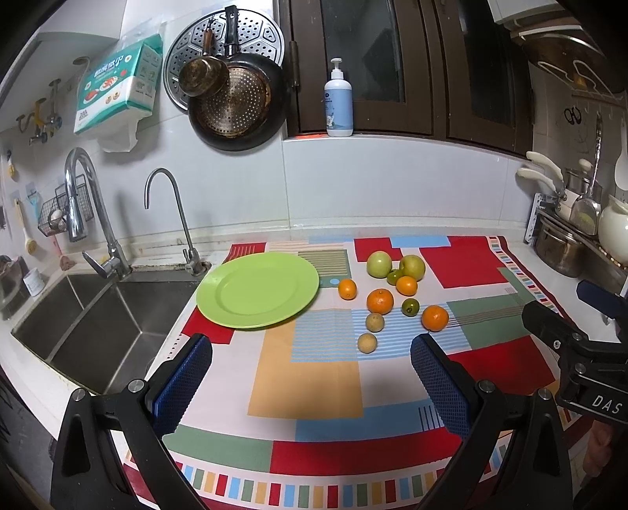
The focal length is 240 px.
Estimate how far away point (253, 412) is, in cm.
22.9
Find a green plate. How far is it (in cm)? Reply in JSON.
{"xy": [257, 288], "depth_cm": 42.5}
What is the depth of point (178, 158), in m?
0.475
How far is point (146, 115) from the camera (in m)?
0.370
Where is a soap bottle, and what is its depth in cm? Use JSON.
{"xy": [338, 104], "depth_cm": 42.1}
